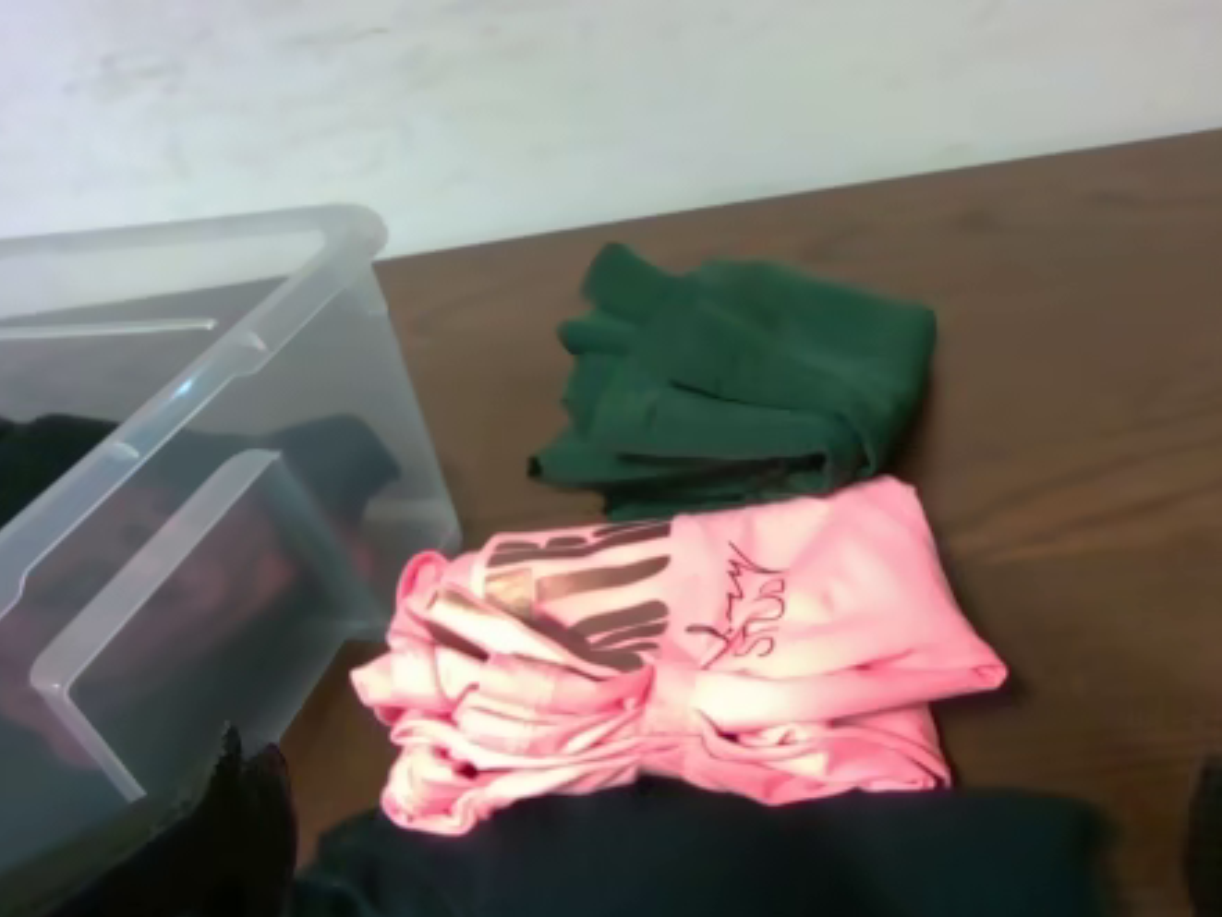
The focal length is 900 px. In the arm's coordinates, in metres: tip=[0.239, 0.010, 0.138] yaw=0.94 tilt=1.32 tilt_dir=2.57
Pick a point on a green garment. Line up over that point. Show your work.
Green garment: pixel (741, 397)
Where the gripper would land: below the image
Error right in the image ~ -0.021 m
Error up in the image ~ 0.226 m
Image right, in the arm's axes = (cos(yaw), sin(yaw)) = (cos(0.94), sin(0.94)) = (0.590, 0.808)
Image up, in the arm's axes = (-sin(yaw), cos(yaw)) = (-0.808, 0.590)
Move = error right * image right + error up * image up = -0.021 * (0.590, 0.808) + 0.226 * (-0.808, 0.590) = (-0.195, 0.116) m
Goal = tip + move = (0.239, 0.010) + (-0.195, 0.116) = (0.044, 0.126) m
Length of the move = sqrt((-0.195)**2 + 0.116**2) = 0.227 m
Lined up before the move (within 0.02 m)? 0.227 >= 0.02, so no
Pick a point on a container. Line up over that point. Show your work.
Container: pixel (139, 624)
Where the gripper would land: below the image
Error right in the image ~ -0.173 m
Error up in the image ~ 0.108 m
Image right, in the arm's axes = (cos(yaw), sin(yaw)) = (cos(0.94), sin(0.94)) = (0.590, 0.808)
Image up, in the arm's axes = (-sin(yaw), cos(yaw)) = (-0.808, 0.590)
Move = error right * image right + error up * image up = -0.173 * (0.590, 0.808) + 0.108 * (-0.808, 0.590) = (-0.189, -0.076) m
Goal = tip + move = (0.239, 0.010) + (-0.189, -0.076) = (0.050, -0.066) m
Length of the move = sqrt((-0.189)**2 + (-0.076)**2) = 0.204 m
Lined up before the move (within 0.02 m)? 0.204 >= 0.02, so no
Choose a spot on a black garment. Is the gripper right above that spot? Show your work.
Black garment: pixel (649, 887)
Where the gripper would land: below the image
Error right in the image ~ -0.049 m
Error up in the image ~ 0.059 m
Image right, in the arm's axes = (cos(yaw), sin(yaw)) = (cos(0.94), sin(0.94)) = (0.590, 0.808)
Image up, in the arm's axes = (-sin(yaw), cos(yaw)) = (-0.808, 0.590)
Move = error right * image right + error up * image up = -0.049 * (0.590, 0.808) + 0.059 * (-0.808, 0.590) = (-0.077, -0.005) m
Goal = tip + move = (0.239, 0.010) + (-0.077, -0.005) = (0.162, 0.005) m
Length of the move = sqrt((-0.077)**2 + (-0.005)**2) = 0.077 m
Lined up (within 0.02 m)? 0.077 >= 0.02, so no
